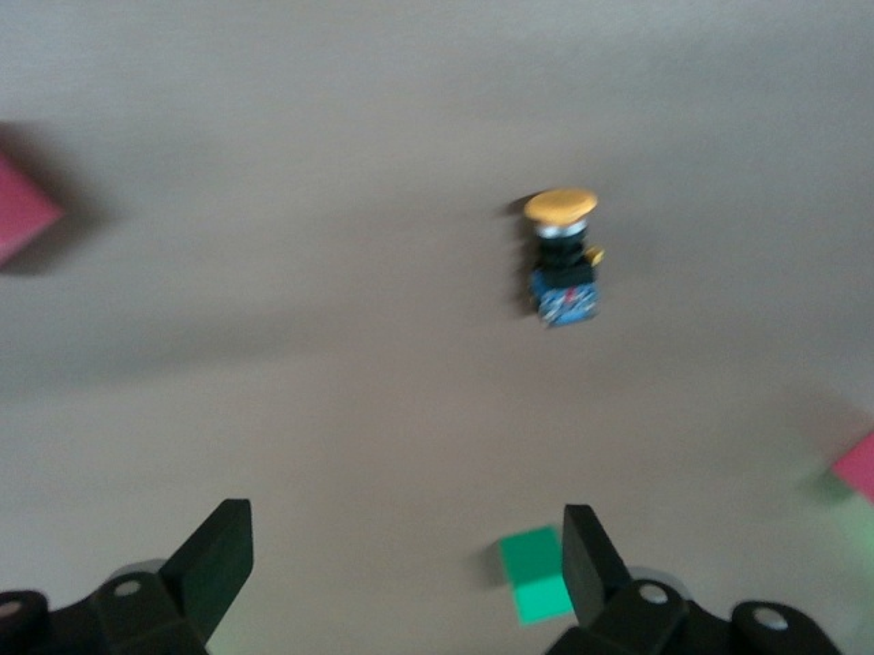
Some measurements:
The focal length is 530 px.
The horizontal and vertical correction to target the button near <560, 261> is 8 cm to the right and 9 cm up.
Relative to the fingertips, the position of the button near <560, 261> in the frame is higher.
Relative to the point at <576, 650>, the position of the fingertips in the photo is higher.
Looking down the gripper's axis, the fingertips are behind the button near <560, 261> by 17 cm.
